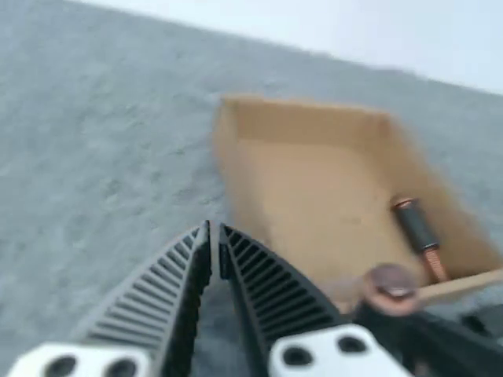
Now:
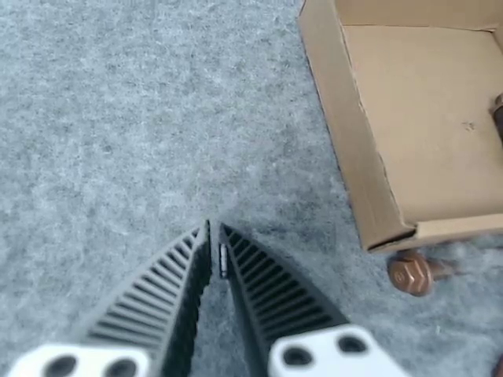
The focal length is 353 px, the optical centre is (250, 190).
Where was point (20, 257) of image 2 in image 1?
out of view
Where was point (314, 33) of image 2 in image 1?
[221, 150]
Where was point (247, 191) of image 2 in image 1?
hidden
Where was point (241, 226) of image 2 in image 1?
hidden
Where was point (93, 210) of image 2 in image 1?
out of view
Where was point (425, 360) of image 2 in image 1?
out of view
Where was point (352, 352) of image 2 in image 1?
on the gripper
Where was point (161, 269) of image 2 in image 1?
on the gripper
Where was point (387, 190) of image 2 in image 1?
hidden
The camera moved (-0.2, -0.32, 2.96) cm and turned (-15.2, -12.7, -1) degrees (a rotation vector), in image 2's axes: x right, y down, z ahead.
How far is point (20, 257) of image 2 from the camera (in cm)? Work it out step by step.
In image 1: out of view, so can't triangulate
Depth ~ 15.0 cm
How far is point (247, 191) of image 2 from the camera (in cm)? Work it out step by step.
In image 1: hidden, so can't triangulate
Depth ~ 17.7 cm
